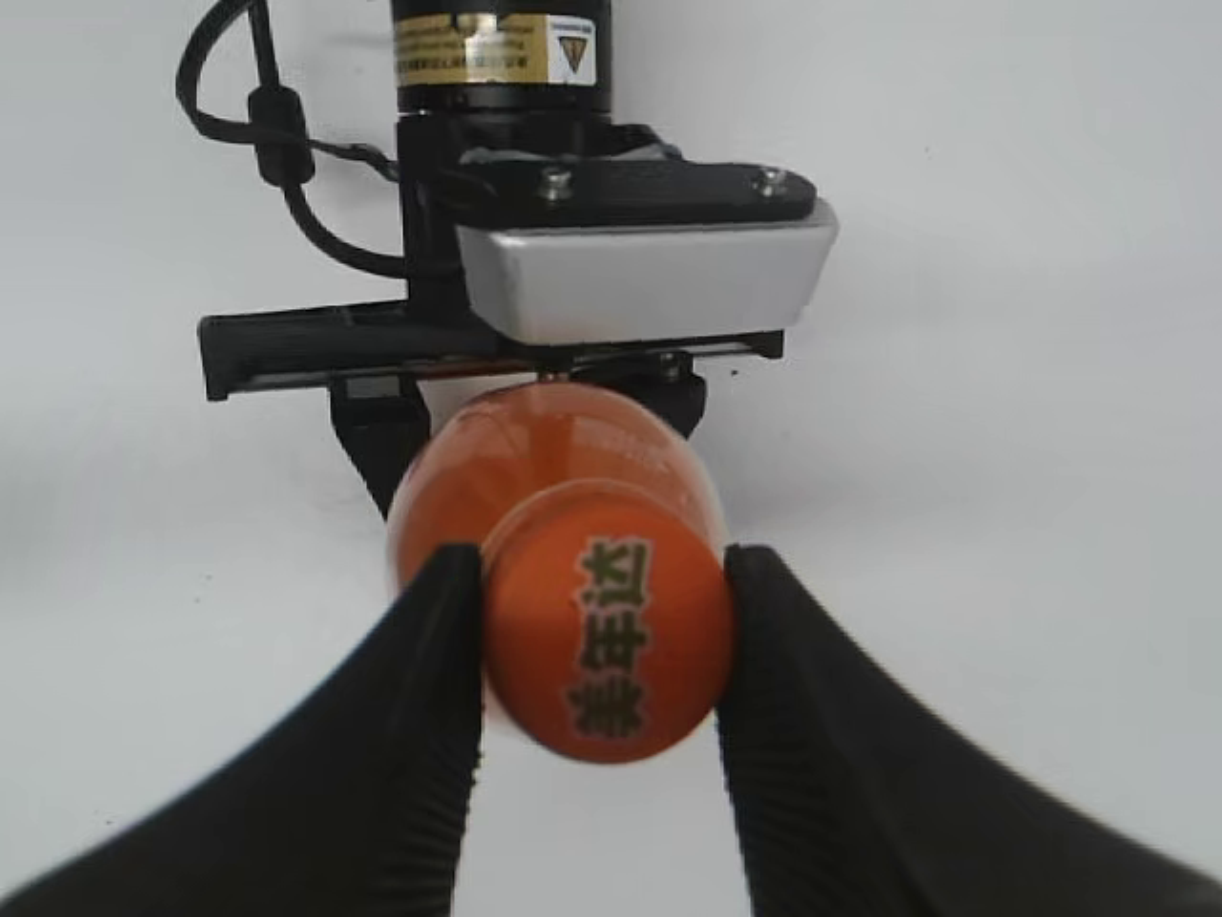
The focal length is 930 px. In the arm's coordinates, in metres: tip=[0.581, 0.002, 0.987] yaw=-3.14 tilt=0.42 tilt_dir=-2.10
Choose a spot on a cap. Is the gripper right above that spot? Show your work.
Cap: at (608, 646)
Going straight down, the gripper lands at: (608, 625)
Offset right in the image ≈ -0.004 m
Offset up in the image ≈ 0.002 m
Image right, in the arm's axes = (cos(yaw), sin(yaw)) = (cos(-3.14), sin(-3.14)) = (-1.000, -0.002)
Image up, in the arm's axes = (-sin(yaw), cos(yaw)) = (0.002, -1.000)
Move = offset right × image right + offset up × image up = -0.004 × (-1.000, -0.002) + 0.002 × (0.002, -1.000) = (0.004, -0.002) m
New position = tip + move = (0.581, 0.002) + (0.004, -0.002) = (0.585, 0.000) m
Distance to move = √(0.004² + (-0.002)²) = 0.004 m
Lined up (within 0.02 m)? 0.004 < 0.02, so yes
